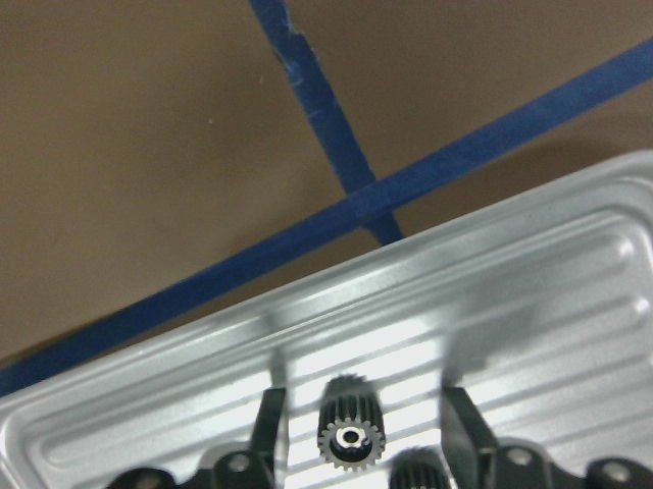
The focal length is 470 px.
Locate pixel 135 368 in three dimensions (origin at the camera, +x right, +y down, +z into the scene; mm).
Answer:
(-64, 41, 157)

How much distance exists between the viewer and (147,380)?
6.27 inches

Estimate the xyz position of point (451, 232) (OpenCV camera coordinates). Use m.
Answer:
(0.036, -0.003, 0.137)

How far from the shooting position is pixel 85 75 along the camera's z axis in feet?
0.458

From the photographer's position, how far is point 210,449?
0.164 m

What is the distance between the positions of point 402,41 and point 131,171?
0.089 m

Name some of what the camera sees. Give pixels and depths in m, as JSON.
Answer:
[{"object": "bearing gear", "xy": [349, 422], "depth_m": 0.146}, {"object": "tray", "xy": [571, 307], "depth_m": 0.144}]

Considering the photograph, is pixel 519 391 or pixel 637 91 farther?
pixel 519 391

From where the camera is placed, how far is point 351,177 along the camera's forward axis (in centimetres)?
14.1

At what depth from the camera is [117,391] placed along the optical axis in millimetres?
161

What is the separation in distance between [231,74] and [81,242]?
72 millimetres

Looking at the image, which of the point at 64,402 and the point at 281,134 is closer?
the point at 281,134

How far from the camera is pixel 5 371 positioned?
0.165 meters

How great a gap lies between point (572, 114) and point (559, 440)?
104 millimetres

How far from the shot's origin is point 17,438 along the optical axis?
167mm

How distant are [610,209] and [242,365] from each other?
0.122 m

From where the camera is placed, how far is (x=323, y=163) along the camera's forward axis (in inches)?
5.54
